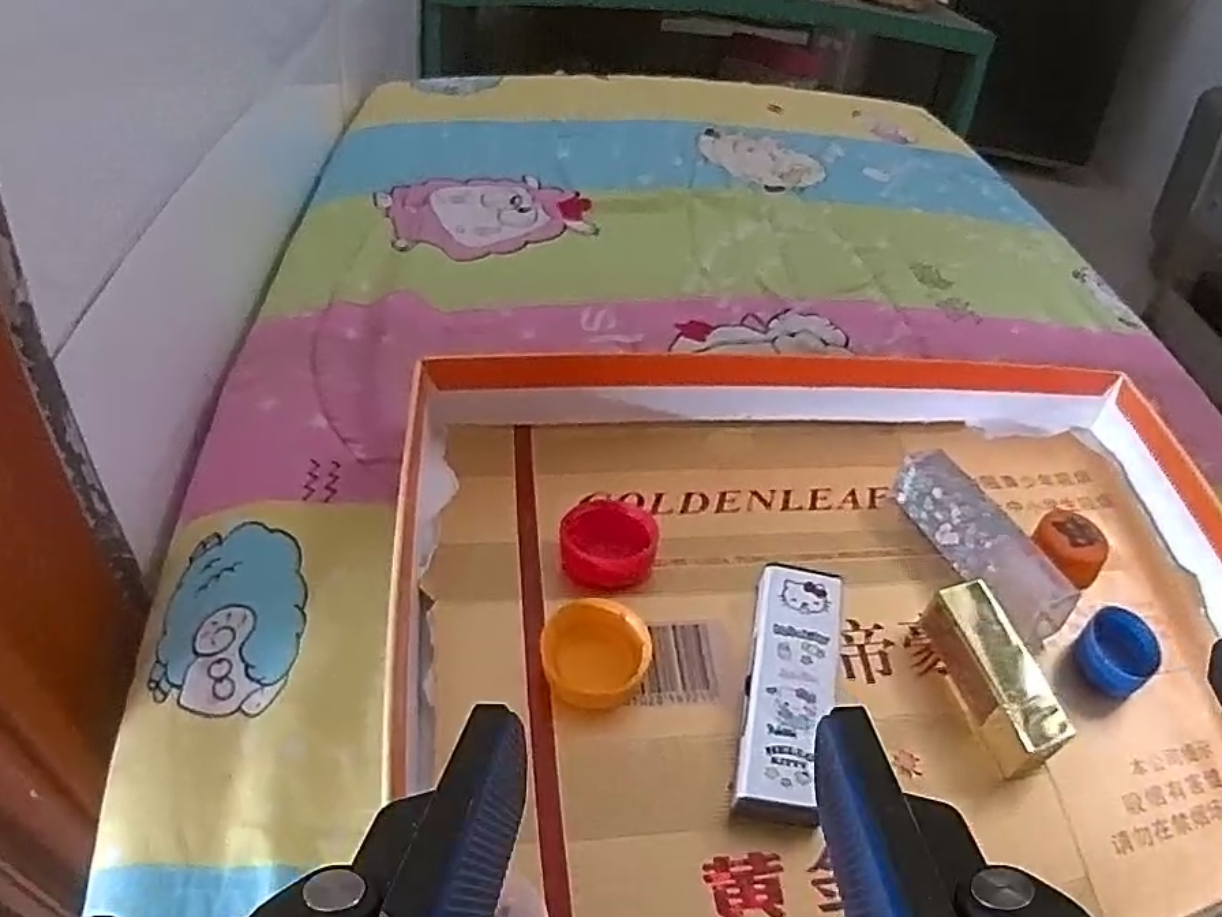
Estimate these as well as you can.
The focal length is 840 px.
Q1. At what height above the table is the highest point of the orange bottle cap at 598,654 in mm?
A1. Its top is 18 millimetres up.

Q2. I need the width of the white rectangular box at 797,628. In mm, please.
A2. 24 millimetres

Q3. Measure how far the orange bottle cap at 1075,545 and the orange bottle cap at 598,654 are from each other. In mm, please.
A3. My estimate is 176 millimetres.

